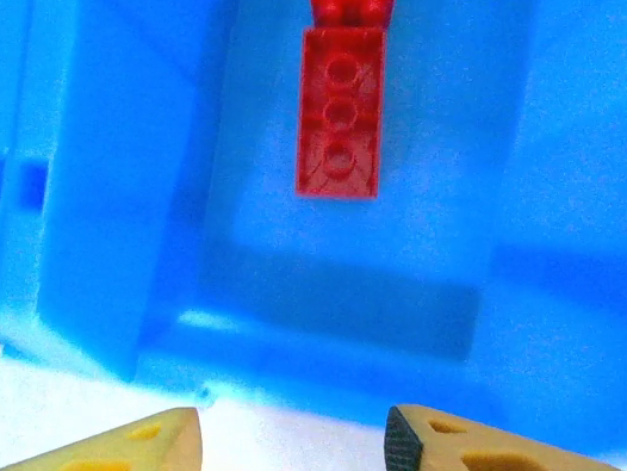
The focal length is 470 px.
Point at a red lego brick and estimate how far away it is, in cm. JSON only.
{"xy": [343, 57], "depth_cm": 18.0}
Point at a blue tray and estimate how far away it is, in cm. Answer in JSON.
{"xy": [105, 143], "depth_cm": 12.4}
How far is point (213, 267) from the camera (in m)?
0.213
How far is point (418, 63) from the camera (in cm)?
19.4
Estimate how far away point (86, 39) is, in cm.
10.9
